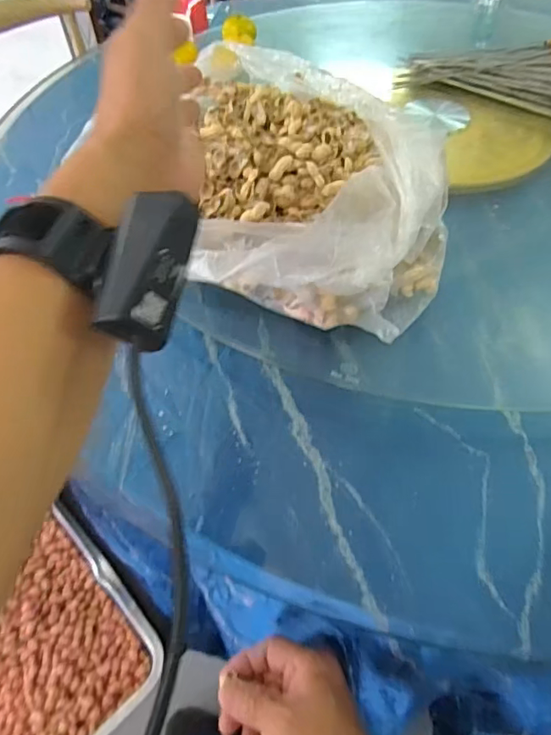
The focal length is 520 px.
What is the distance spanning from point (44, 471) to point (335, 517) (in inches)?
9.36

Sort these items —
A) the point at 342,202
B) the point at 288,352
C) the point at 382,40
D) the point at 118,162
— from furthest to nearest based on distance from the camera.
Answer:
the point at 382,40 > the point at 288,352 > the point at 342,202 > the point at 118,162

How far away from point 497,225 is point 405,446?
1.034 feet

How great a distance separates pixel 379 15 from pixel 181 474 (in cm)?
97.8

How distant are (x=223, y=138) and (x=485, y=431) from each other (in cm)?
37.8

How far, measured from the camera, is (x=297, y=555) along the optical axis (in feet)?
1.286

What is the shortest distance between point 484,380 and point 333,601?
0.233 metres

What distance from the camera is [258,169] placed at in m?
0.496

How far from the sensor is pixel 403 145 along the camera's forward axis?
36.0 cm

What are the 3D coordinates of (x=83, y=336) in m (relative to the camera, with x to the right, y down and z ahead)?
(-0.087, -0.014, 0.243)

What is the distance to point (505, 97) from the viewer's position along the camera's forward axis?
0.715m

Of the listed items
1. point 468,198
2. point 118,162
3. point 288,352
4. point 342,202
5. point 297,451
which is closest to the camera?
point 118,162

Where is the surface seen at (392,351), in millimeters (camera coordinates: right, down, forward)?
(113, -16, 492)

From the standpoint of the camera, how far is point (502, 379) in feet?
1.529

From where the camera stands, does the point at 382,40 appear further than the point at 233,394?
Yes

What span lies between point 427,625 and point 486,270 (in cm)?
35.8

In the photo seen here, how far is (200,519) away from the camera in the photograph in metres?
0.410

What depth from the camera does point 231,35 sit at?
0.815 metres

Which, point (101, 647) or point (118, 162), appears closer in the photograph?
point (118, 162)

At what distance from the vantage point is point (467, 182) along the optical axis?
634mm

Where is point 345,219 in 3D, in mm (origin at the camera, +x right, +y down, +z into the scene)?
(53, -113, 384)

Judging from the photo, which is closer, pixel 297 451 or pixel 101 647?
pixel 297 451

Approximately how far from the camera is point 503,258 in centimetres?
55.5
